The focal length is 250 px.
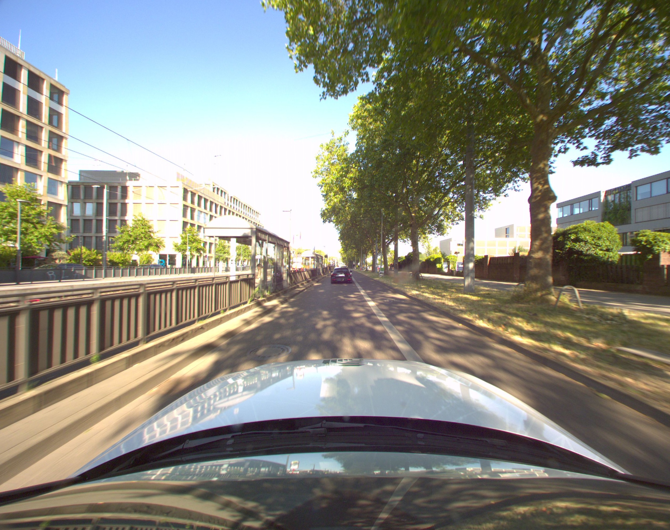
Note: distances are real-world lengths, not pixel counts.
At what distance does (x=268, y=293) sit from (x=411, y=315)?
18.9 feet

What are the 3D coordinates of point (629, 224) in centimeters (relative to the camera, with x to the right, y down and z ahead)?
(5006, -659, 4329)

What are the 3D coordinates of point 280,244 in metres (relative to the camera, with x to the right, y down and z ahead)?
(-2.92, -0.90, 12.37)

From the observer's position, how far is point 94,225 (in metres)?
55.6

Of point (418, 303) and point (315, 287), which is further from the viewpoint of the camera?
point (315, 287)

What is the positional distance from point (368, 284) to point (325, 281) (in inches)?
242

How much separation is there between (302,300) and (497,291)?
10.6 metres

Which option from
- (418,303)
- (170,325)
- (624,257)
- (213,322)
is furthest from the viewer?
(624,257)

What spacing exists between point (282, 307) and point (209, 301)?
12.3 ft

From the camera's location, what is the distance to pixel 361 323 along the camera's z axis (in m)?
6.71

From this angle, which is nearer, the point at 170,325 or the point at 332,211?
the point at 170,325

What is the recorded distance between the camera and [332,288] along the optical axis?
16916 millimetres

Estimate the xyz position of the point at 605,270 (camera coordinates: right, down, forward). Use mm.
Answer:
(15212, 383, 14366)

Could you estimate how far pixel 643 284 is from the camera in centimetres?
1252

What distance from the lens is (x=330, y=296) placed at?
41.2 feet

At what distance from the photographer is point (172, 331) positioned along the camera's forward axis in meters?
4.62

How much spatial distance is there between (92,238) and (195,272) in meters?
45.0

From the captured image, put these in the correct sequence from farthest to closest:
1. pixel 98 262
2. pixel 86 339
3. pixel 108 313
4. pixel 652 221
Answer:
pixel 652 221 → pixel 98 262 → pixel 108 313 → pixel 86 339

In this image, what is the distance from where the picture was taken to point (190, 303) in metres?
5.16

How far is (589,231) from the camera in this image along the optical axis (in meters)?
15.6

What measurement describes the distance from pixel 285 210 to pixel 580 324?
1385 cm

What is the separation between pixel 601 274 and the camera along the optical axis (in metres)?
14.5

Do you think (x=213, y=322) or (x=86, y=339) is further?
(x=213, y=322)
